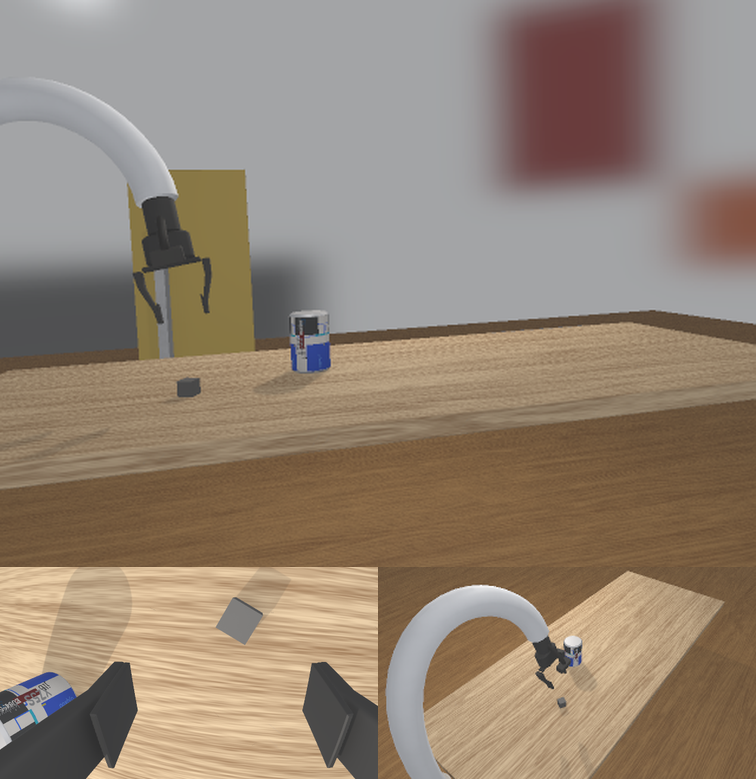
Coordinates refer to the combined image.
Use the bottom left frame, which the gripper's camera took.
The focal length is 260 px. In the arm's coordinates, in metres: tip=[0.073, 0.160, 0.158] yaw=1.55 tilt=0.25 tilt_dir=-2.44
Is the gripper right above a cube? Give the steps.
Cube: pixel (239, 620)
Where the gripper would land: (240, 639)
Offset right in the image: about -0.001 m
Offset up in the image: about 0.015 m
Image right, in the arm's axes = (cos(yaw), sin(yaw)) = (cos(1.55), sin(1.55)) = (0.021, 1.000)
Image up, in the arm's axes = (-sin(yaw), cos(yaw)) = (-1.000, 0.021)
Move = offset right * image right + offset up * image up = -0.001 * (0.021, 1.000) + 0.015 * (-1.000, 0.021) = (-0.015, -0.001) m
New position = tip + move = (0.073, 0.160) + (-0.015, -0.001) = (0.058, 0.159) m
Distance to move = sqrt((-0.015)^2 + (-0.001)^2) = 0.015 m
Lined up (within 0.02 m)? 0.015 < 0.02, so yes
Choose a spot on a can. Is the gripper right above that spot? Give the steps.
Can: pixel (19, 709)
Where the gripper would land: (240, 639)
Offset right in the image: about -0.189 m
Offset up in the image: about -0.062 m
Image right, in the arm's axes = (cos(yaw), sin(yaw)) = (cos(1.55), sin(1.55)) = (0.021, 1.000)
Image up, in the arm's axes = (-sin(yaw), cos(yaw)) = (-1.000, 0.021)
Move = offset right * image right + offset up * image up = -0.189 * (0.021, 1.000) + (-0.062) * (-1.000, 0.021) = (0.058, -0.190) m
New position = tip + move = (0.073, 0.160) + (0.058, -0.190) = (0.131, -0.030) m
Distance to move = sqrt(0.058^2 + (-0.190)^2) = 0.199 m
Lined up (within 0.02 m)? 0.199 >= 0.02, so no
